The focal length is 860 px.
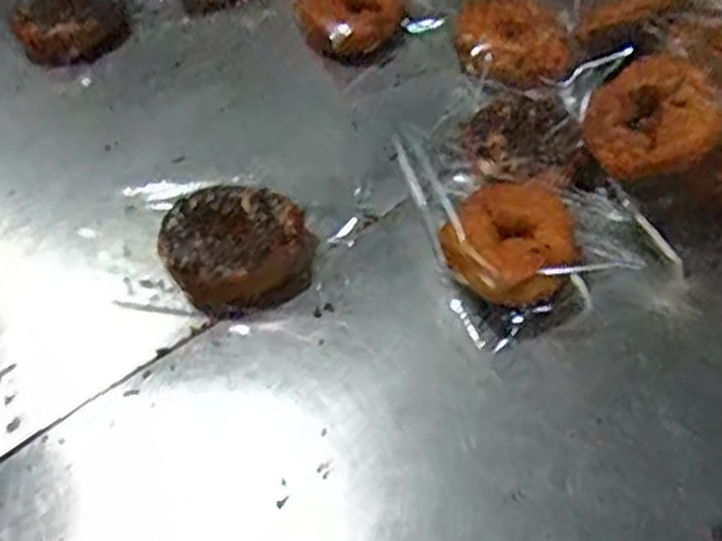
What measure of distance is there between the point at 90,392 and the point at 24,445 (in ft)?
0.166

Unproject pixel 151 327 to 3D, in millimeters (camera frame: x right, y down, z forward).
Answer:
(-142, 39, 585)

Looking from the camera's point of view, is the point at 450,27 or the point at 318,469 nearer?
the point at 318,469

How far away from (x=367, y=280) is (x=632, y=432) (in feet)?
0.659

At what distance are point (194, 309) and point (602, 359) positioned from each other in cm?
27.5

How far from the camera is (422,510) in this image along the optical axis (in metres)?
0.490

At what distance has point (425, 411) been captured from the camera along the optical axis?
1.740 ft

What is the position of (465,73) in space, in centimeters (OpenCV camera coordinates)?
(8.5, -16.1, 69.5)

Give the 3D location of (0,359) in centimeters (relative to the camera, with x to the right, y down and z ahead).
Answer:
(-24.1, 6.0, 57.9)

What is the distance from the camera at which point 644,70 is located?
0.592 metres

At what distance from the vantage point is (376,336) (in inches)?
22.35

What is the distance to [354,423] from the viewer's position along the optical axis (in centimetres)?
52.8

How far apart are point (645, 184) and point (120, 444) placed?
388 mm

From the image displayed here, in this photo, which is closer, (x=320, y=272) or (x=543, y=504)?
(x=543, y=504)

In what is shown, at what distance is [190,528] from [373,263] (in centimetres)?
21.7

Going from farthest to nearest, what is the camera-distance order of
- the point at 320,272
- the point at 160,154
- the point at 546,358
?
1. the point at 160,154
2. the point at 320,272
3. the point at 546,358

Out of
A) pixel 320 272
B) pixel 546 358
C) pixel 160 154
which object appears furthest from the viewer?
pixel 160 154

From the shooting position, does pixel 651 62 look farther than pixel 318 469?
Yes

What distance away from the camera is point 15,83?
680 millimetres

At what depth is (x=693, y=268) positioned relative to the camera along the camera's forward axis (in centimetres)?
58.4

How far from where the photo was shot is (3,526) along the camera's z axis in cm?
50.8

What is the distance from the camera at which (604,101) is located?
597mm

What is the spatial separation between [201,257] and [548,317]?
0.238 metres
